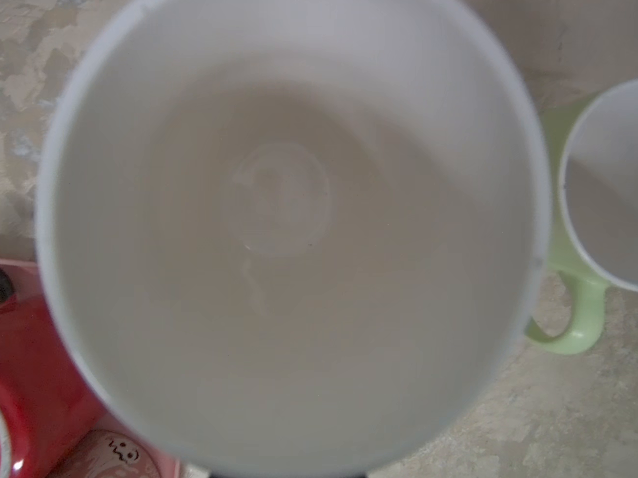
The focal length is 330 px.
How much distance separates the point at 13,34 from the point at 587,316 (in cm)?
36.4

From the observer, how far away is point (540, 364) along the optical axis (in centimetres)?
26.5

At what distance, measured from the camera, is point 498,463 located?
265 millimetres

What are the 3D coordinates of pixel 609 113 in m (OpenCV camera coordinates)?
(0.131, -0.054, 0.161)

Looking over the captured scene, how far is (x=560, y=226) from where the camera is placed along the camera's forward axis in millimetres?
146

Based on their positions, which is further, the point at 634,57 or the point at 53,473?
the point at 634,57

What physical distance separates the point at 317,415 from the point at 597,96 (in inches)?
6.38

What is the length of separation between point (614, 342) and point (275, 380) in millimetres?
299

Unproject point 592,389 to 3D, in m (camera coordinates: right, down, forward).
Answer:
(0.198, 0.102, 0.272)

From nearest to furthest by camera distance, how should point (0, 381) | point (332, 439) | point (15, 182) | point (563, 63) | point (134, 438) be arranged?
point (332, 439) → point (0, 381) → point (15, 182) → point (134, 438) → point (563, 63)

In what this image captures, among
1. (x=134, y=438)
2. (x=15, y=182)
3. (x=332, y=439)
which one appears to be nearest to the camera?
(x=332, y=439)

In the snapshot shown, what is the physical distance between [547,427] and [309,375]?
10.54 inches

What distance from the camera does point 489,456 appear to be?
264mm

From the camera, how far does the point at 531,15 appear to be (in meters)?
0.247

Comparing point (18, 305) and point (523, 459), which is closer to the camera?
point (18, 305)

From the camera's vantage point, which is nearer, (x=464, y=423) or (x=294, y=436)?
(x=294, y=436)

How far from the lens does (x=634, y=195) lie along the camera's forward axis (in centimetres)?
18.4

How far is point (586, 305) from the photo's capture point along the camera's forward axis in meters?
0.160

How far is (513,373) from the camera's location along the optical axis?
0.861 feet

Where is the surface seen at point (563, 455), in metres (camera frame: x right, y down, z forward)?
(0.176, 0.146, 0.272)

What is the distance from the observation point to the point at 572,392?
0.886 ft

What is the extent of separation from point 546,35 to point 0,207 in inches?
15.82
